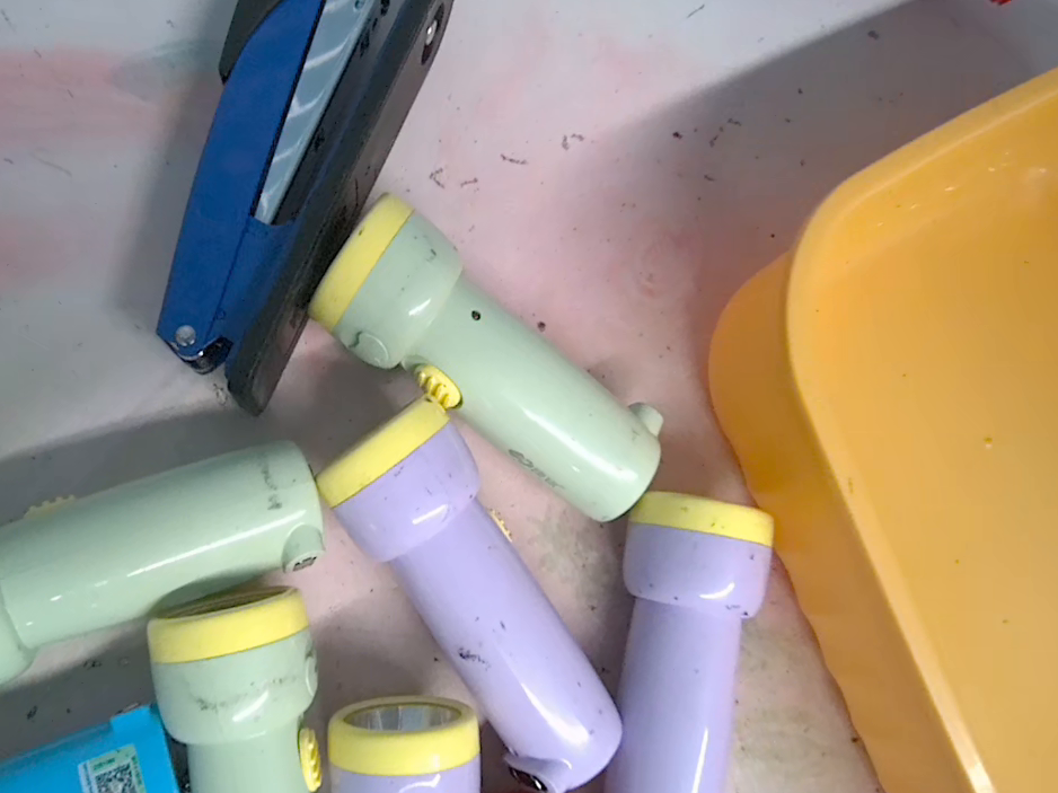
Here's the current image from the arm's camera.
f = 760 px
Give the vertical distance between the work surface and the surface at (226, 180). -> 25 mm
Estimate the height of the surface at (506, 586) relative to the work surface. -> 36 mm
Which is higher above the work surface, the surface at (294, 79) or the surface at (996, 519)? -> the surface at (294, 79)
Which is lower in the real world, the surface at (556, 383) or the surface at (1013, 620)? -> the surface at (1013, 620)
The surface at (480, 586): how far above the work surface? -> 35 mm
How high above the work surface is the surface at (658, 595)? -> 29 mm
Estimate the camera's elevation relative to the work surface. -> 258 mm
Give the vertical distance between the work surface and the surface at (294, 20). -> 25 mm
